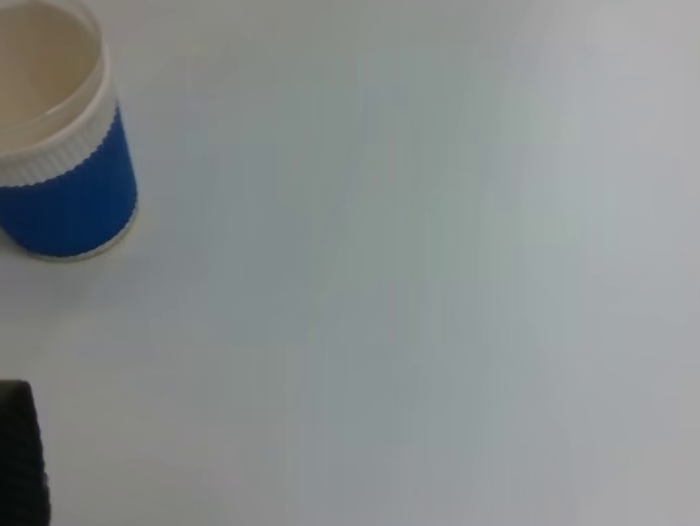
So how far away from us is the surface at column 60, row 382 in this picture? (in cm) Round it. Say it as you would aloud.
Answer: Thirty-eight centimetres
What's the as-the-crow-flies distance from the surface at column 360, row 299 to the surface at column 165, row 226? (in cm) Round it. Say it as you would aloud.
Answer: Ten centimetres
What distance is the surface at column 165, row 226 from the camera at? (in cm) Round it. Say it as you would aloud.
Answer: Forty-three centimetres
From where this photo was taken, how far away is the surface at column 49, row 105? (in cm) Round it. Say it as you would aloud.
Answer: Thirty-eight centimetres
